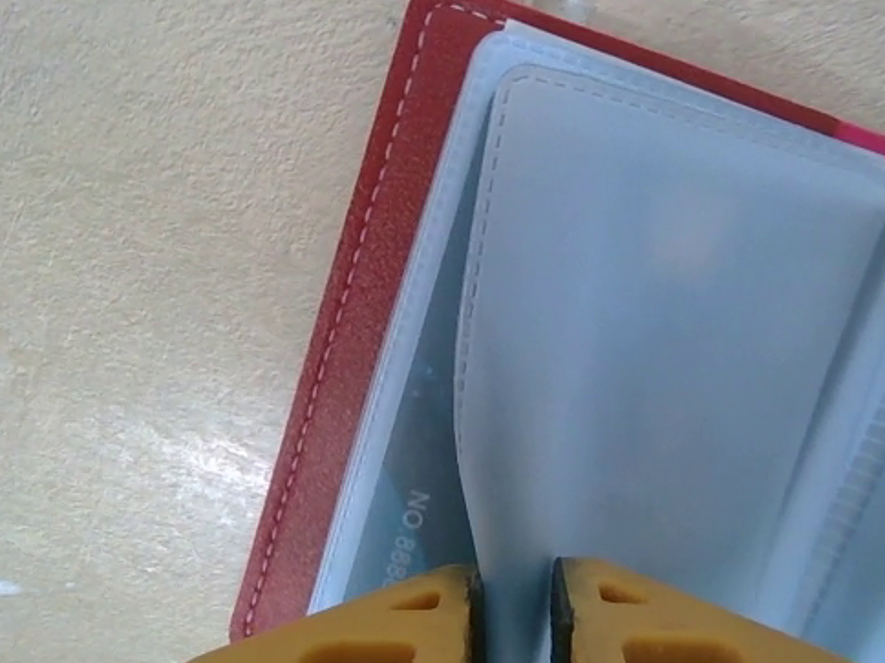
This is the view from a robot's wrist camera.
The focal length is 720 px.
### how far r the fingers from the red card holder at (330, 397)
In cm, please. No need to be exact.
Close to 4 centimeters.

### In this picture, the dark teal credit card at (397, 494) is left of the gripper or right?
Going by the photo, left.

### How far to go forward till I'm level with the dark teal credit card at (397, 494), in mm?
15 millimeters.

